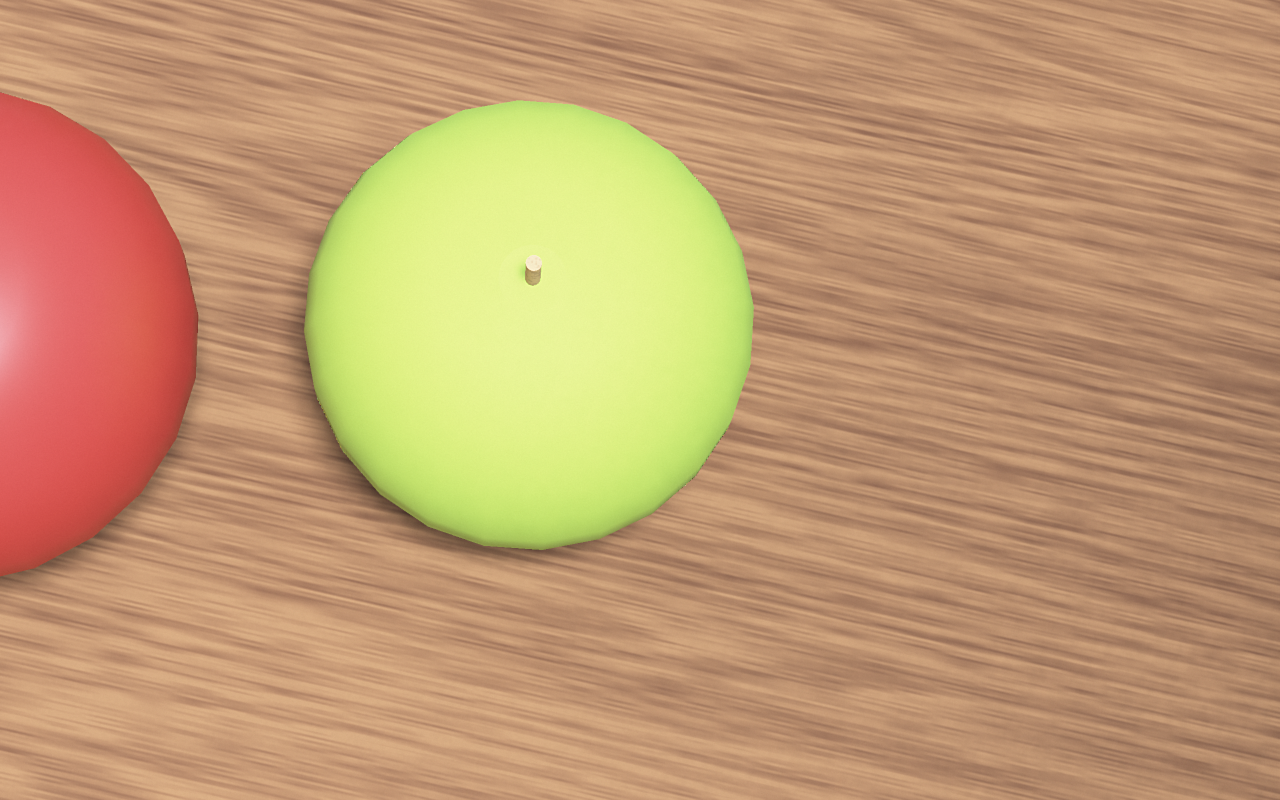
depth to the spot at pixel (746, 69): 570 mm
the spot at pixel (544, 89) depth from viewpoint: 568 mm
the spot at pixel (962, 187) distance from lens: 568 mm
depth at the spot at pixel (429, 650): 547 mm
